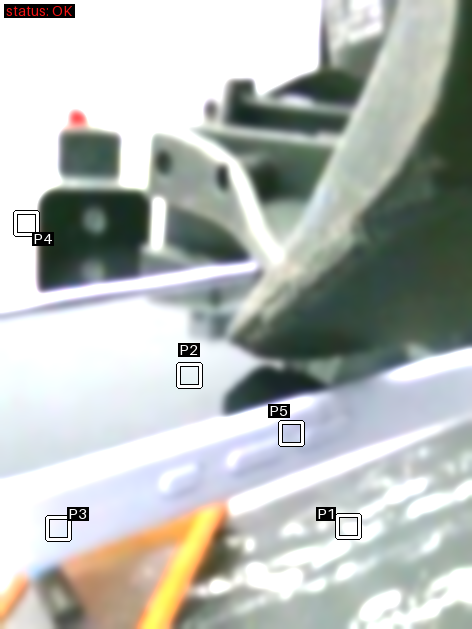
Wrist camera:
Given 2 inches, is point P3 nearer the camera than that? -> No.
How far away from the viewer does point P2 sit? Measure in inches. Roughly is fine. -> About 6 inches.
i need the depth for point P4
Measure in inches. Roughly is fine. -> About 29 inches.
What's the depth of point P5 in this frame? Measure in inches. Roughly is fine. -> Roughly 5 inches.
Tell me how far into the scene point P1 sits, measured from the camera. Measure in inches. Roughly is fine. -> It's roughly 25 inches from the lens.
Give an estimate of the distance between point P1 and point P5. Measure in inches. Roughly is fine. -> About 21 inches.
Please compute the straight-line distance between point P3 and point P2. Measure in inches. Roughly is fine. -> Straight line: 2 inches.
